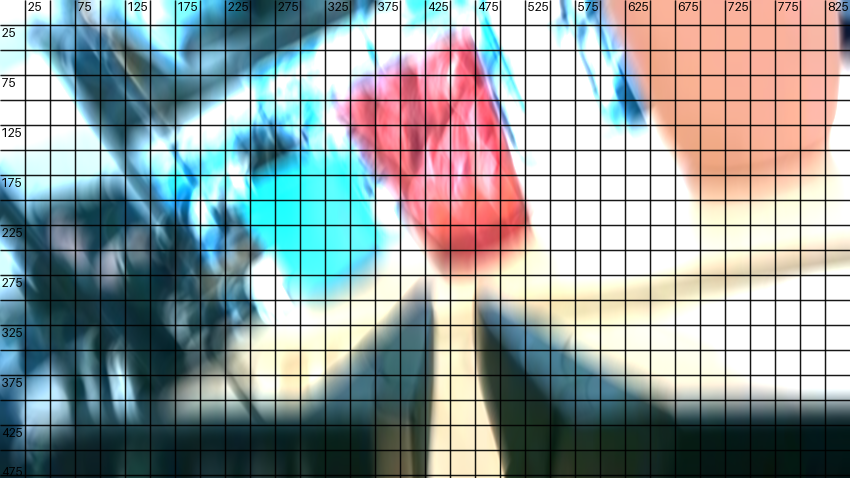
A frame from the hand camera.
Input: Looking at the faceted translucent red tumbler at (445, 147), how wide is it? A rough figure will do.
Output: ~7 cm
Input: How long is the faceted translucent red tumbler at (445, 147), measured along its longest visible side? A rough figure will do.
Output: ~11 cm
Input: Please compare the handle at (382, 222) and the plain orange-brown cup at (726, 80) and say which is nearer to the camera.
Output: the plain orange-brown cup
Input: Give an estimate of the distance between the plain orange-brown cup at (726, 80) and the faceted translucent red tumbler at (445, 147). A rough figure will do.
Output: ~12 cm
